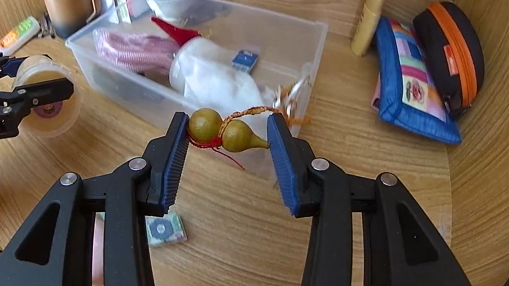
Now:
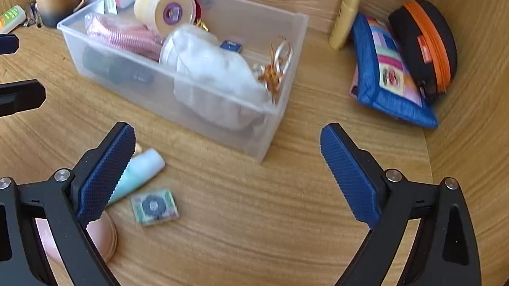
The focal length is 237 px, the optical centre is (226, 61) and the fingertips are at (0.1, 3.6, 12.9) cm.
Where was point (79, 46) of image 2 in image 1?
[88, 63]
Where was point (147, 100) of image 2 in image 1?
[158, 117]
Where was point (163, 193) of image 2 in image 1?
[171, 217]
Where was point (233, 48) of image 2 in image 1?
[249, 60]
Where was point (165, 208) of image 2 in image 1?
[172, 231]
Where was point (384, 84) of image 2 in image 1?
[407, 99]
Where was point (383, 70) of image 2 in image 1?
[407, 83]
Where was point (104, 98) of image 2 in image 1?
[115, 114]
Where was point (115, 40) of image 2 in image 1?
[123, 58]
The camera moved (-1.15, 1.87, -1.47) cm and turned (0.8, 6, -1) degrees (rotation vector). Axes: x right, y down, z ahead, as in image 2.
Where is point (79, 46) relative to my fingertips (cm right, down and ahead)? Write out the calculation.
In image 1: (88, 63)
Lens distortion: too large to triangulate
Depth ~ 22.3 cm
Right of the camera ~ -16.0 cm
Down from the camera ~ -1.7 cm
From the fingertips = (right, down, depth) - fingertips = (-16.0, -1.7, 22.3) - (0.1, 3.6, 12.9) = (-16.1, -5.3, 9.4) cm
Between the fingers? no
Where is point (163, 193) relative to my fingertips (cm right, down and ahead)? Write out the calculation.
In image 1: (171, 217)
Lens distortion: too large to triangulate
Depth ~ 15.9 cm
Right of the camera ~ -4.9 cm
Down from the camera ~ 10.2 cm
From the fingertips = (right, down, depth) - fingertips = (-4.9, 10.2, 15.9) - (0.1, 3.6, 12.9) = (-5.0, 6.6, 3.0) cm
Between the fingers? no
